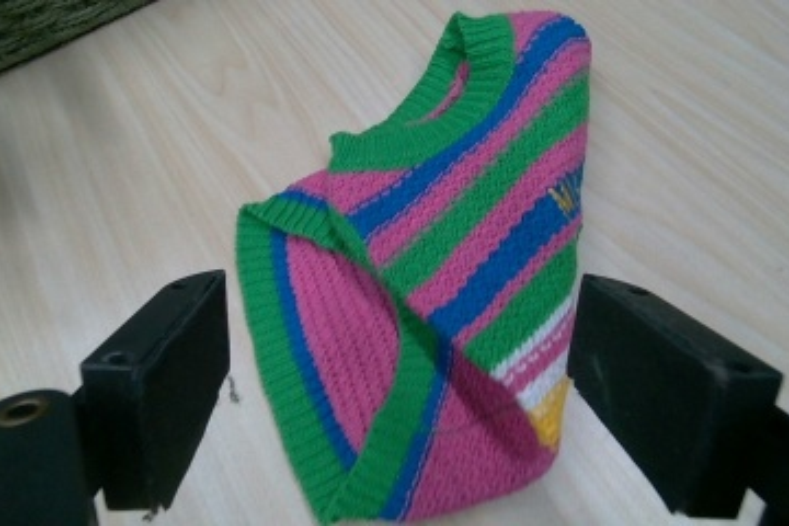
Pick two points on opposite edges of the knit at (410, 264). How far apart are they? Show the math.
Real span ≈ 14.5 cm
Edges: (238, 257), (575, 272)
Span in pixels = √((575 − 238)² + (272 − 257)²) = 337 px
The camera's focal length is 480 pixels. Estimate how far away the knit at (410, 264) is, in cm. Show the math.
Distance = focal length × real span / span in pixels = 480 × 14.5 / 337 = 20.7 cm
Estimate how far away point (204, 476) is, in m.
0.19
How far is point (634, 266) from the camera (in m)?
0.20
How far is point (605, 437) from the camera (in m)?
0.18
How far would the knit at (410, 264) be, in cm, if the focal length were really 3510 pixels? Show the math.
Distance = focal length × real span / span in pixels = 3510 × 14.5 / 337 = 151.0 cm
